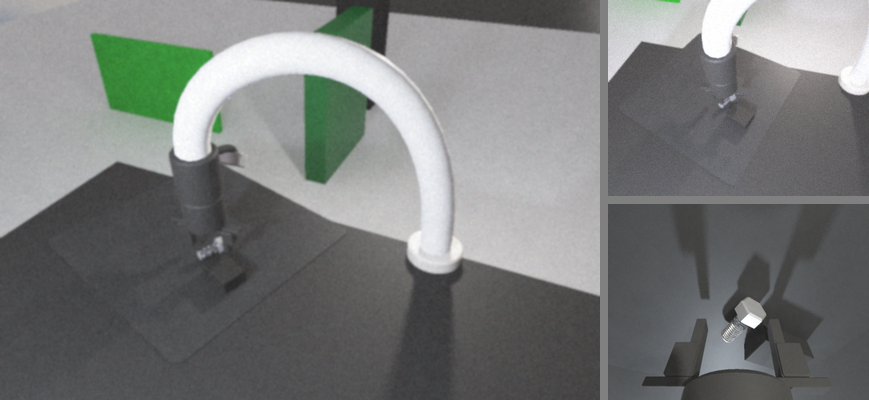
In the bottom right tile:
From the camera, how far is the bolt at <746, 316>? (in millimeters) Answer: The camera is 123 millimeters from the bolt at <746, 316>.
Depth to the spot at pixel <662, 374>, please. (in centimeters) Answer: About 23.7 centimeters.
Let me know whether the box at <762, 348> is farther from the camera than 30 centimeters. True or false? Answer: False.
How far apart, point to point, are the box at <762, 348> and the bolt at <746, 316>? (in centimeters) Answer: ~4.9 centimeters
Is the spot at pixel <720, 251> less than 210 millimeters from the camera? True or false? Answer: True.
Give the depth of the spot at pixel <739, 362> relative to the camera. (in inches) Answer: Roughly 8.3 inches from the viewpoint.
